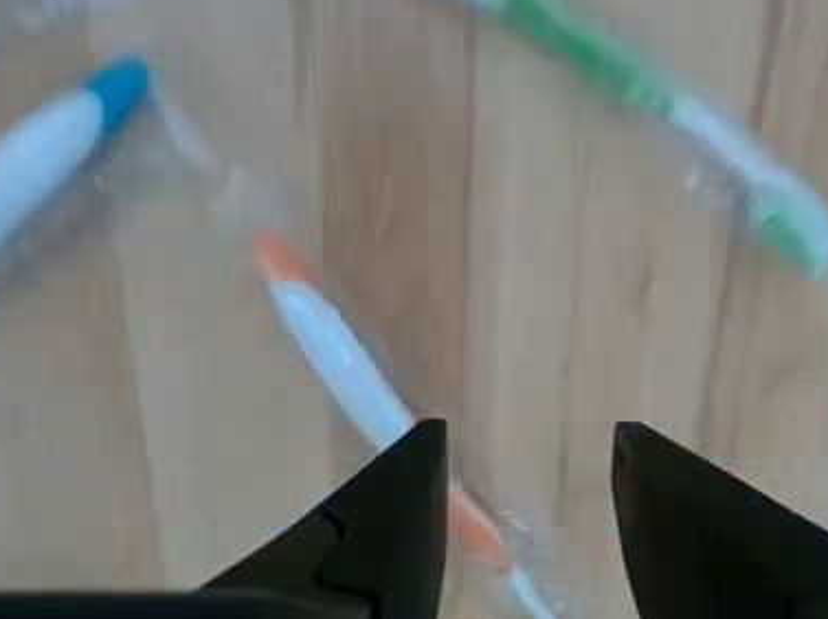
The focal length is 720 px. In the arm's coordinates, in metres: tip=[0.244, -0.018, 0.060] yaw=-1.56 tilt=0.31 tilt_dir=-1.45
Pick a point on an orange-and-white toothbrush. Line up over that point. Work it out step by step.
Orange-and-white toothbrush: at (334, 350)
Going straight down, the gripper lands at: (415, 309)
Error right in the image ≈ -0.020 m
Error up in the image ≈ -0.008 m
Image right, in the arm's axes = (cos(yaw), sin(yaw)) = (cos(-1.56), sin(-1.56)) = (0.011, -1.000)
Image up, in the arm's axes = (-sin(yaw), cos(yaw)) = (1.000, 0.011)
Move = error right · image right + error up · image up = -0.020 · (0.011, -1.000) + (-0.008) · (1.000, 0.011) = (-0.008, 0.020) m
New position = tip + move = (0.244, -0.018) + (-0.008, 0.020) = (0.236, 0.002) m
Length of the move = √((-0.008)² + 0.020²) = 0.022 m
Already lined up (within 0.02 m)? 0.022 ≥ 0.02, so no
